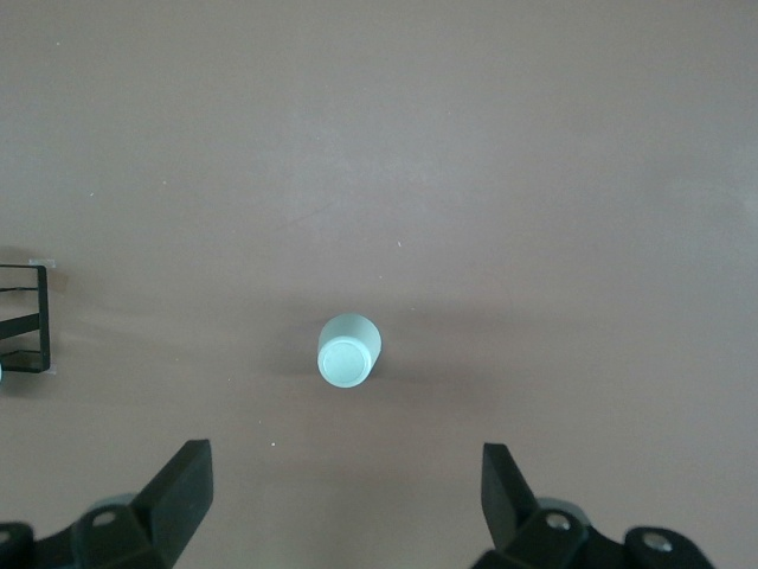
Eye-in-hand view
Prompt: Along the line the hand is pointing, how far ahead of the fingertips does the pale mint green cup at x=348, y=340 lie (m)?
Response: 0.309

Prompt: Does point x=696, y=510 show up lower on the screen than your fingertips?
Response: yes

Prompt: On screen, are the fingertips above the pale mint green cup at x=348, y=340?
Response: no

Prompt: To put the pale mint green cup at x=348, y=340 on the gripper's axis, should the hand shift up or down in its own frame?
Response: down

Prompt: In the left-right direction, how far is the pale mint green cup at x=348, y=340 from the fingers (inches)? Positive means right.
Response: -0.8

